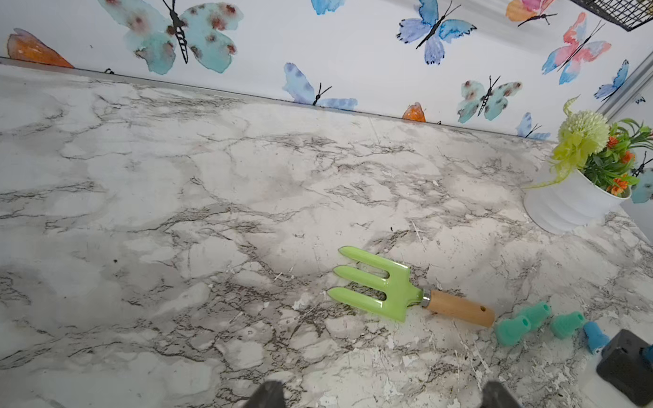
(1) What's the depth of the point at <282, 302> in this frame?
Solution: 32.0 cm
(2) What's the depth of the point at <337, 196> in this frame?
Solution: 42.3 cm
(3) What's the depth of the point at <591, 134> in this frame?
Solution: 38.8 cm
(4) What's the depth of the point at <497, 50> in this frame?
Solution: 55.0 cm
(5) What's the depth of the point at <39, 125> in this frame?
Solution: 38.1 cm
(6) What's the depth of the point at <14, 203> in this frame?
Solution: 32.5 cm
